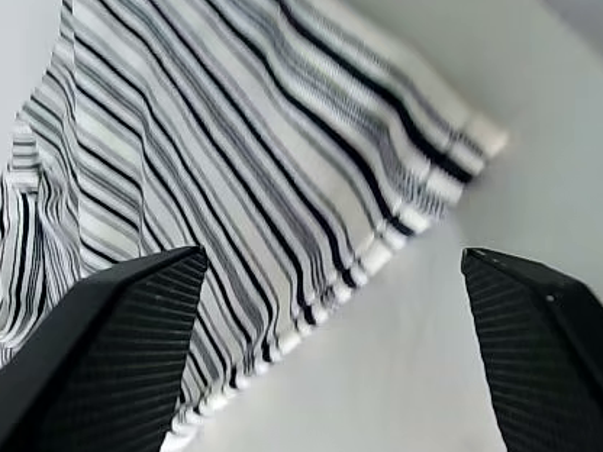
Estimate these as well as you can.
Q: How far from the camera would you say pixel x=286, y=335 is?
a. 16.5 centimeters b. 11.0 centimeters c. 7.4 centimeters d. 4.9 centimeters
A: a.
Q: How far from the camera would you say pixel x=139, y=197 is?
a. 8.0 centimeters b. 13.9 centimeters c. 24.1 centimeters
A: c.
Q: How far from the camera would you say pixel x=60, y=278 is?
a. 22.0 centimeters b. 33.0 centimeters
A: b.
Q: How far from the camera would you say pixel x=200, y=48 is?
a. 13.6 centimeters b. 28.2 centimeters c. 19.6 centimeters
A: c.
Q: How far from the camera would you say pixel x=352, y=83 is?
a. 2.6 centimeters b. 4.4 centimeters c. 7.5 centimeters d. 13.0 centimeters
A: d.
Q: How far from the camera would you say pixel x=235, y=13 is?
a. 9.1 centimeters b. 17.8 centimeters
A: b.
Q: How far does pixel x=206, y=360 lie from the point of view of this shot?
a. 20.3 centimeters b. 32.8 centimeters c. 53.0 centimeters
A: a.
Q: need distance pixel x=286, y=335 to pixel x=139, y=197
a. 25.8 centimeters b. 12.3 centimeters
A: b.
